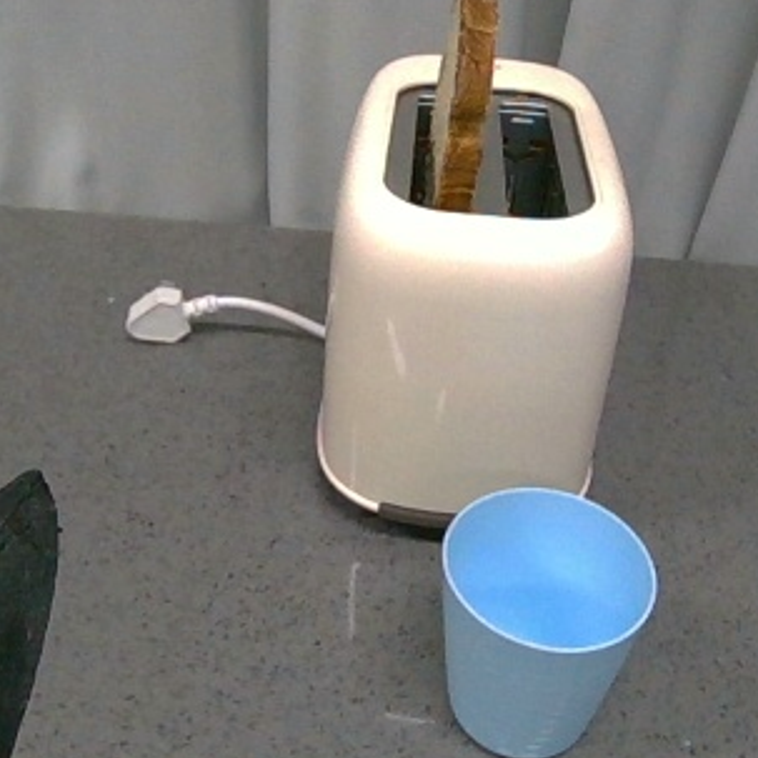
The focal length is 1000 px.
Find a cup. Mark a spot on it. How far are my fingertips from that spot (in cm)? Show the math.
Where the fingertips would meet: pixel (475, 508), depth ≈ 10.2 cm
Cup: pixel (551, 586), depth ≈ 41.3 cm
Forward = object depth − fingertip depth = 41.3 − 10.2 = 31.1 cm
Right of the fingertips ≈ 6.3 cm
Down from the fingertips ≈ 8.9 cm
Total distance = √(forward² + right² + down²) = √(31.1² + 6.3² + 8.9²) = 33.0 cm
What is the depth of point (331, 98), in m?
0.676
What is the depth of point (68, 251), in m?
0.692
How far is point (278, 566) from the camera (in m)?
0.463
